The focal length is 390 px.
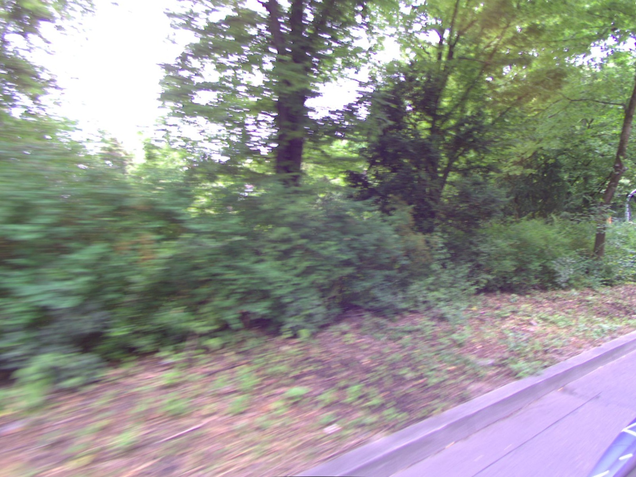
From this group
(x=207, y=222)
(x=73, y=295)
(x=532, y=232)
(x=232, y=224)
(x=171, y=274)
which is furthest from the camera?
(x=532, y=232)

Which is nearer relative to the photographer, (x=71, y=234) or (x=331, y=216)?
(x=71, y=234)

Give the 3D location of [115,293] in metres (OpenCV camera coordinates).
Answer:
(-1.88, 0.49, 3.67)

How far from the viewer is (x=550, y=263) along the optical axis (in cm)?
907

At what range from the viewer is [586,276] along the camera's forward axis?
33.3 feet

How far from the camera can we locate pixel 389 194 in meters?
8.72

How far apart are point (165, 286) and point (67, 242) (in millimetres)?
1066

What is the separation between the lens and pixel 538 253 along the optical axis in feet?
31.2

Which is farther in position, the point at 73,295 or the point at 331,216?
the point at 331,216

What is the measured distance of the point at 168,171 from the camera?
12.7ft

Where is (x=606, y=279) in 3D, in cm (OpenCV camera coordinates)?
(756, 102, 1034)

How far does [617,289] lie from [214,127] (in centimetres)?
1019

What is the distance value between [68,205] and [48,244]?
0.61 metres

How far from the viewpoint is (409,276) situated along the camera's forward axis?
22.7 feet

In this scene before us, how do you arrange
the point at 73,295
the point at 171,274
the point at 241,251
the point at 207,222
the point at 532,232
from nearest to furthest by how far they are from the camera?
the point at 73,295 < the point at 171,274 < the point at 207,222 < the point at 241,251 < the point at 532,232

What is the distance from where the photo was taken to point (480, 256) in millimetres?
7565

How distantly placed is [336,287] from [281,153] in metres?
2.49

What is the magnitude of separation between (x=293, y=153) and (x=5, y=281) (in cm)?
463

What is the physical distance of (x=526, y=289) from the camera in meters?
8.99

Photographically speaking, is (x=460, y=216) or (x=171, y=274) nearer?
(x=171, y=274)

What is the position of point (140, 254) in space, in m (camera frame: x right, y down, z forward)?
(-1.58, 0.14, 3.51)

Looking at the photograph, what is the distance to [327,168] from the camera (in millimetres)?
8901

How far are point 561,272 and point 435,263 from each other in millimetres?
3547
